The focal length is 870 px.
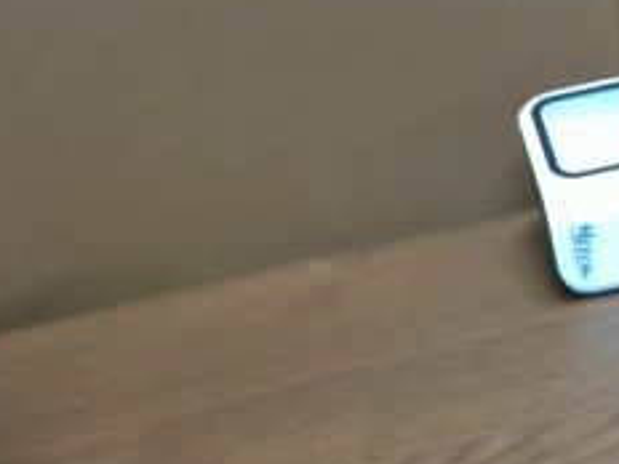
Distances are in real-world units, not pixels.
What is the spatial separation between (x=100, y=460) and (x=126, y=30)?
286mm

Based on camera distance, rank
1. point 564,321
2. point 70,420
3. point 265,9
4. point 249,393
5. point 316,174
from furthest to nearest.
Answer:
point 316,174 → point 265,9 → point 70,420 → point 249,393 → point 564,321

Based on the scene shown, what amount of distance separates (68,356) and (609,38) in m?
0.419

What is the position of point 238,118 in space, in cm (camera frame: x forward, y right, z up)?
(62.8, -4.5, 7.6)

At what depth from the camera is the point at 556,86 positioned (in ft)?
1.939

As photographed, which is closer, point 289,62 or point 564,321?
point 564,321

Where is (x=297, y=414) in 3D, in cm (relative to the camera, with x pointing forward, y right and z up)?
(45.7, -0.5, -9.6)

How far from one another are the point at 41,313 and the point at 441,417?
0.393m

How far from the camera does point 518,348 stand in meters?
0.452

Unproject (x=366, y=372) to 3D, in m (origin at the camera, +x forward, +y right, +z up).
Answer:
(0.476, 0.032, -0.077)

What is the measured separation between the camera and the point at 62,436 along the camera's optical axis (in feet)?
1.678

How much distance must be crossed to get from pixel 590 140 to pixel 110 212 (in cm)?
35.0

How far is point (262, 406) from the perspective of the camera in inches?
18.77

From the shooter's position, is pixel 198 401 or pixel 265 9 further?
pixel 265 9

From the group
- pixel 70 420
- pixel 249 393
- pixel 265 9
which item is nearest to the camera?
pixel 249 393

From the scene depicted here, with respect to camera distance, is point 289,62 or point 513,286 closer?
point 513,286

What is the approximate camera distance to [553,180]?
478mm

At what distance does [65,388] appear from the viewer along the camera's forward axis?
564 mm

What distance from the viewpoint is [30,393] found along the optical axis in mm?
573

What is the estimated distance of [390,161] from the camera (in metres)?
0.626

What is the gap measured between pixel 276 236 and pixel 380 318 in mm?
154

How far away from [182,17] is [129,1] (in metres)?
0.034

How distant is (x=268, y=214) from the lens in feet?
2.142
